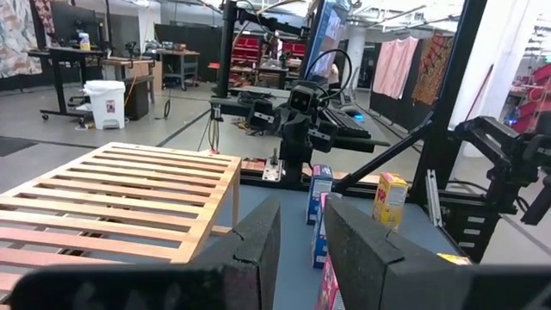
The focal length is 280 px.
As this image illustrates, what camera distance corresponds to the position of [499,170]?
76.4 centimetres

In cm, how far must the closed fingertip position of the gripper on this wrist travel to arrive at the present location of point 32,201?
36.7

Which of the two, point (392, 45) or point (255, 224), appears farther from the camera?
point (392, 45)

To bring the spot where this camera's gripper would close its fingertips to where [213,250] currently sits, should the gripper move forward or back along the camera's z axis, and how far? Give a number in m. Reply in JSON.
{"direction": "back", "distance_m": 0.046}

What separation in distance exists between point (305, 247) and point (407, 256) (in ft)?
1.73

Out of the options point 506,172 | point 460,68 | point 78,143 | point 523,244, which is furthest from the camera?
point 78,143

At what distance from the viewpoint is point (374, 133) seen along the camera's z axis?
4.096ft

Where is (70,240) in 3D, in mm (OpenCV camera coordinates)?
(-201, 81, 267)

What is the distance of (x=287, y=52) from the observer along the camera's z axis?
4.24m

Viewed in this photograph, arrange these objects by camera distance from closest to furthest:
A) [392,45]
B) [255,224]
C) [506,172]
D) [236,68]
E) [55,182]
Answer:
[255,224] < [55,182] < [506,172] < [236,68] < [392,45]

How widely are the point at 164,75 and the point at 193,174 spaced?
18.154 feet

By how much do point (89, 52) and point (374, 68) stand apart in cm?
444.6

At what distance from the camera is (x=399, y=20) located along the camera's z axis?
4676mm

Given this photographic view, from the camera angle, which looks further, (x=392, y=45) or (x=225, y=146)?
(x=392, y=45)

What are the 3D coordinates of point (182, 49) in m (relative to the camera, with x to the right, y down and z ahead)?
(-1.803, -2.045, 5.259)

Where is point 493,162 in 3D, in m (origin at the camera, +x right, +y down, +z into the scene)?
(0.621, 0.014, 0.793)

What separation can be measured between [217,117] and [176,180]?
0.87 meters

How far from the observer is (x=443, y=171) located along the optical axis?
0.78 metres

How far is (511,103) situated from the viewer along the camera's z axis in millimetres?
4429

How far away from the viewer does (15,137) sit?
294.8cm

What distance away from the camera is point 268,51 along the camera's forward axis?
4490mm

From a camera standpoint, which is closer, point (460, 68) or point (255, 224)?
point (255, 224)

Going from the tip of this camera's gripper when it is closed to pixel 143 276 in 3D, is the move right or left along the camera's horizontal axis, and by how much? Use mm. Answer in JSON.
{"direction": "left", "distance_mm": 27}

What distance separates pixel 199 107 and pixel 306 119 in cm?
461.2

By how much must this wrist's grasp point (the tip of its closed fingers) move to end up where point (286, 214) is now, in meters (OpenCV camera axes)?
(0.010, 0.118, 0.557)

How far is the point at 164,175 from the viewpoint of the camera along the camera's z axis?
0.42m

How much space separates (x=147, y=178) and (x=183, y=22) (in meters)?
5.57
